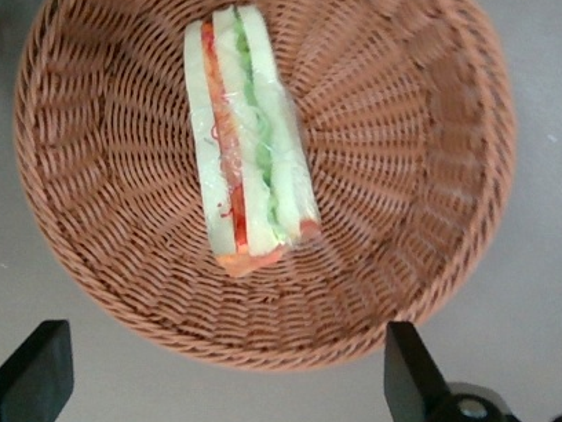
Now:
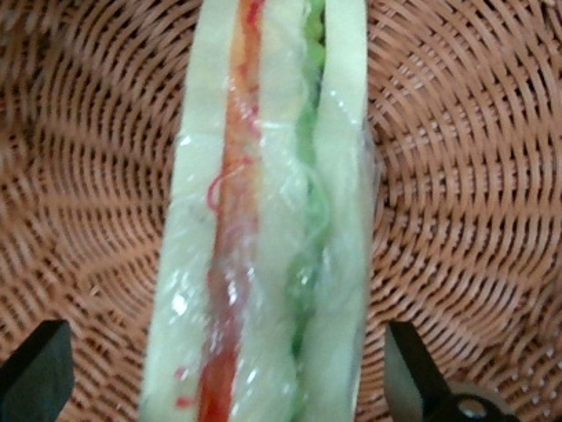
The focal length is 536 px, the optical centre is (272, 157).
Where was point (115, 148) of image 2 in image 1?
[157, 149]
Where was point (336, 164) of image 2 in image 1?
[267, 102]
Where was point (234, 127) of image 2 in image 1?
[215, 101]
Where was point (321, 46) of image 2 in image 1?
[247, 52]
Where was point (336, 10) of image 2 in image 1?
[251, 32]
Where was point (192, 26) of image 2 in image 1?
[181, 65]
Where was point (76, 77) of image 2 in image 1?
[125, 114]
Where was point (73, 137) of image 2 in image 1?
[131, 150]
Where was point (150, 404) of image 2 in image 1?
[210, 221]
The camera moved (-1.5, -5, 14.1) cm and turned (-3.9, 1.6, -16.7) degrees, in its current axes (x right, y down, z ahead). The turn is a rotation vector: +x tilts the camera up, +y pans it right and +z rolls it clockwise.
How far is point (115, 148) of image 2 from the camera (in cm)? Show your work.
In image 1: (157, 149)
Lens distortion: small
Corrected for the turn = (157, 149) rotated by (3.9, -1.6, 16.7) degrees = (153, 77)
Disparity in y = 77 - 148 = -71 px
Pixels from centre = 77 - 157 = -80 px
Depth = (focal length × move down - pixels from centre × move ahead) / disparity = (536 × (-5) - (-80) × 14.1) / (-71) = (-2680 - (-1128)) / (-71) = -1552 / (-71) = 21.9 cm
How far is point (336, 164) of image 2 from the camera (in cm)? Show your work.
In image 1: (267, 102)
Lens distortion: small
Corrected for the turn = (267, 102) rotated by (3.9, -1.6, 16.7) degrees = (274, 64)
Disparity in y = 64 - 164 = -100 px
Pixels from centre = 64 - 157 = -93 px
Depth = (focal length × move down - pixels from centre × move ahead) / disparity = (536 × (-5) - (-93) × 14.1) / (-100) = (-2680 - (-1311.3)) / (-100) = -1368.7 / (-100) = 13.7 cm
